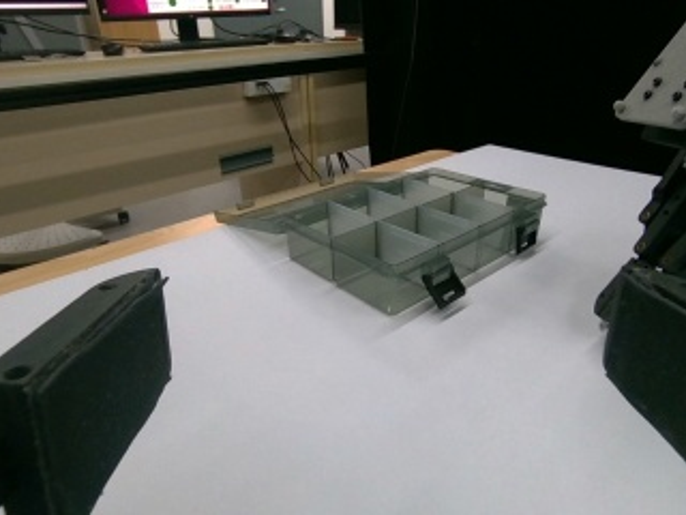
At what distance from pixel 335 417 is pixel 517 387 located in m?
0.103

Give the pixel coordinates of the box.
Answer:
[406, 243]

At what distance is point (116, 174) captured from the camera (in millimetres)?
1341

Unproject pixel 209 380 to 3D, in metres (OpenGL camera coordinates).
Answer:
(-0.079, -0.073, -0.274)

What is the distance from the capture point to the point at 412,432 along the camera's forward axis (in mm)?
234

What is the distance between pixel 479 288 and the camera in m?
0.357

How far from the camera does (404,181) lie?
0.473 m

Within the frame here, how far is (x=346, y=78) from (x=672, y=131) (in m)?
1.523

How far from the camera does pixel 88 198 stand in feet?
4.338

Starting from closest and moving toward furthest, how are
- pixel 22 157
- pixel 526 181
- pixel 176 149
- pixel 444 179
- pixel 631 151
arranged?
pixel 444 179 < pixel 526 181 < pixel 631 151 < pixel 22 157 < pixel 176 149

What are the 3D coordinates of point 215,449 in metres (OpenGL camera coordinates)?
(-0.063, -0.095, -0.229)

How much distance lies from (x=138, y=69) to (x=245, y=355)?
42.15 inches

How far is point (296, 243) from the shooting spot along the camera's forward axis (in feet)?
1.286

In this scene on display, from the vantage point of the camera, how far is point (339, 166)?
181.8 centimetres

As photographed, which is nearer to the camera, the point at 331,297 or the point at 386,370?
the point at 386,370

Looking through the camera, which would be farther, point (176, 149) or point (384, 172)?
point (176, 149)

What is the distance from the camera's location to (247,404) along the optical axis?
0.256 metres

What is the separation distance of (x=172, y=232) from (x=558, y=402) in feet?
1.315
